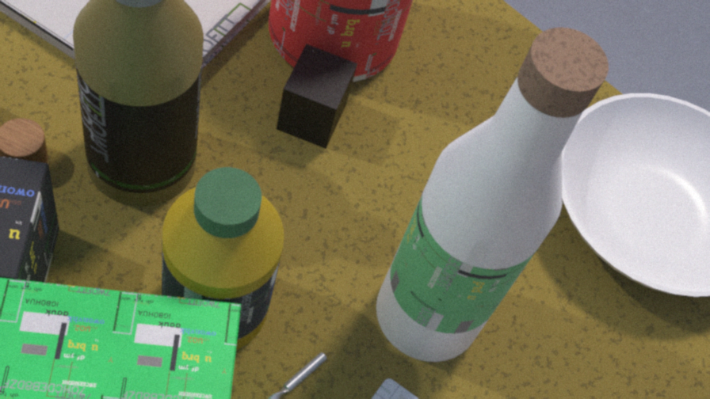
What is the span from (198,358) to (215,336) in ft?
0.043

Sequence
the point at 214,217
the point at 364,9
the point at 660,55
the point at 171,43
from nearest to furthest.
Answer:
the point at 214,217 → the point at 171,43 → the point at 364,9 → the point at 660,55

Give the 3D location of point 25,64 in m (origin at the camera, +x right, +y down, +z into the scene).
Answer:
(-0.199, -0.082, 0.611)

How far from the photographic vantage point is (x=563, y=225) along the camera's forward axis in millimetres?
618

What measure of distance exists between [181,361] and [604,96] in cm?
35.8

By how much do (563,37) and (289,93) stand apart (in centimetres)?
23.4

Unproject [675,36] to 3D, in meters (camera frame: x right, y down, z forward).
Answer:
(0.625, -0.319, 1.970)

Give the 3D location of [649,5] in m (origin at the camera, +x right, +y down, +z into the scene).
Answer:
(0.583, -0.385, 2.001)

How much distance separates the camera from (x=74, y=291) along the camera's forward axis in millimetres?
464

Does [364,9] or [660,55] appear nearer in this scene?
[364,9]

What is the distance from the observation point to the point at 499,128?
0.408 meters

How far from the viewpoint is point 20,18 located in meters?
0.621

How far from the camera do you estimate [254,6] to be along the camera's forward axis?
65.5 centimetres

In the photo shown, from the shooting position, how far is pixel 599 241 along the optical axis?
0.604 metres

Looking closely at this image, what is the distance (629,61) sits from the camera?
191.6 centimetres

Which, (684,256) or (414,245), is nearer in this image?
(414,245)

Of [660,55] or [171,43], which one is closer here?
[171,43]

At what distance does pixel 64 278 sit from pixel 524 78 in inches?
11.39

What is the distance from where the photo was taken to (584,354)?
1.888 ft

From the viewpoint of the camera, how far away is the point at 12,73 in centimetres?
60.7

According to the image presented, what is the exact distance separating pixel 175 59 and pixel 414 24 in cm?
24.1

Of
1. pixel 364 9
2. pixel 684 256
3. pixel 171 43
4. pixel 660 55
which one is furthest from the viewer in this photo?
pixel 660 55

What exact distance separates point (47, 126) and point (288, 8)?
6.22 inches
